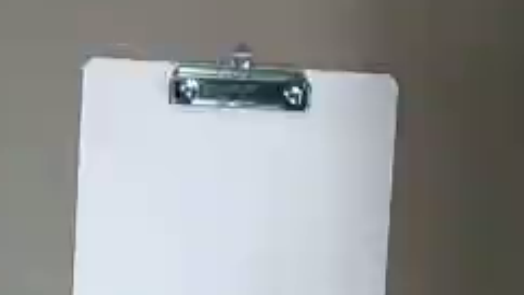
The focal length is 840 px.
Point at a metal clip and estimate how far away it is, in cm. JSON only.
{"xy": [230, 81], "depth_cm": 59.8}
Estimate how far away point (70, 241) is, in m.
0.603
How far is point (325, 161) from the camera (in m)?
0.601
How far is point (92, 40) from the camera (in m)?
0.599
